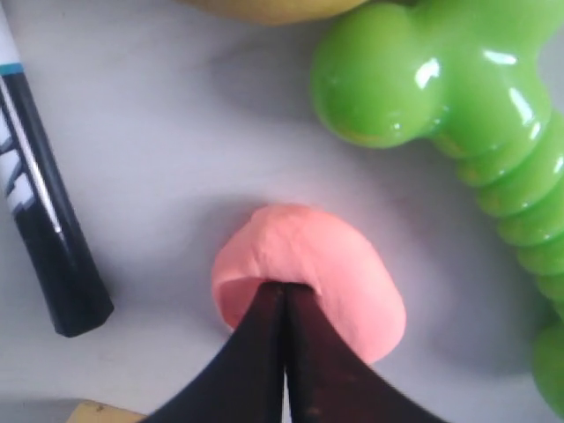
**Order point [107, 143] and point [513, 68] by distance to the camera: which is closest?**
Point [513, 68]

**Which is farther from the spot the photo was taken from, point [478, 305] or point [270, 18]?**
Point [478, 305]

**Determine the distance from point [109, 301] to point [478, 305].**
4.5in

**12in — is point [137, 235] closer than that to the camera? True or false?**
True

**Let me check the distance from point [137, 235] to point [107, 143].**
1.2in

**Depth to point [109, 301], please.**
5.3in

